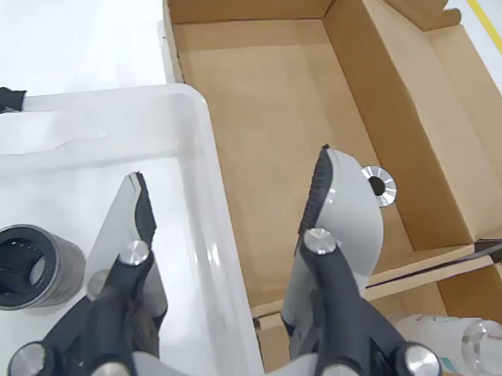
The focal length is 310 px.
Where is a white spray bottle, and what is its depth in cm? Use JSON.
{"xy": [479, 346], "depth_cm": 18.7}
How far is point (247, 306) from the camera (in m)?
0.180
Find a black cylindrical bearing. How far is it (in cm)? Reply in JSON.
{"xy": [28, 267], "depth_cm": 22.7}
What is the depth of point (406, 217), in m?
0.316
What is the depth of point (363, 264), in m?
0.097
